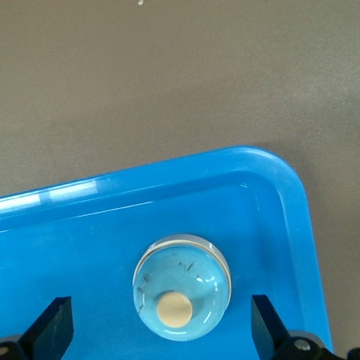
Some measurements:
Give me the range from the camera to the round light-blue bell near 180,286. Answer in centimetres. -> 16.9
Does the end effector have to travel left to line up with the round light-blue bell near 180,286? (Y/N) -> N
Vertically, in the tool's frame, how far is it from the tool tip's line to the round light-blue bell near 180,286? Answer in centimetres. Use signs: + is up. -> 0.5
